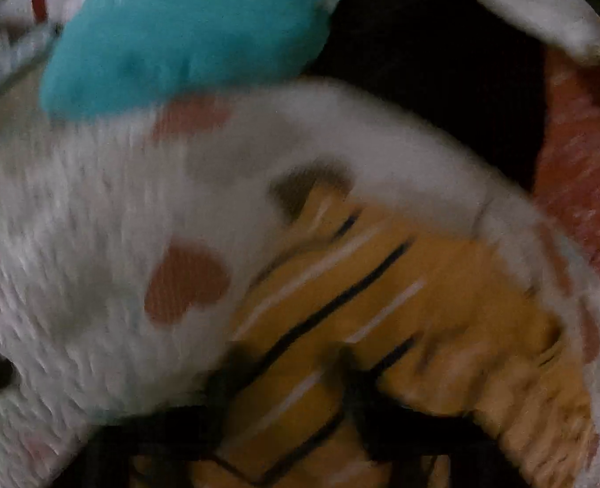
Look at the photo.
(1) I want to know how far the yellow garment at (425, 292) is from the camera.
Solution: 172 mm
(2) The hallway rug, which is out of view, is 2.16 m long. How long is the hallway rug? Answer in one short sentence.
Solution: The hallway rug is 2.16 m long.
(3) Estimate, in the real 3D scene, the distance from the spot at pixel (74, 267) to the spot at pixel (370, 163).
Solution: 271 mm
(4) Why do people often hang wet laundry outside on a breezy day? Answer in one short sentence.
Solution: Moving air helps the water evaporate, so the laundry dries faster.
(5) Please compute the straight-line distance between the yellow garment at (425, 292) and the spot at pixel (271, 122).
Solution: 208 mm
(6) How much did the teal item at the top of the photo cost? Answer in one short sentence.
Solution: The photo doesn't show what it cost, so I can't tell.
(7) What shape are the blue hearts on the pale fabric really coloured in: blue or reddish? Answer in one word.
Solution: Reddish
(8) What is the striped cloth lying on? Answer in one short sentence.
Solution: It is lying on a pale fabric with a printed pattern.
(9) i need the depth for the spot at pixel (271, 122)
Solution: 251 mm
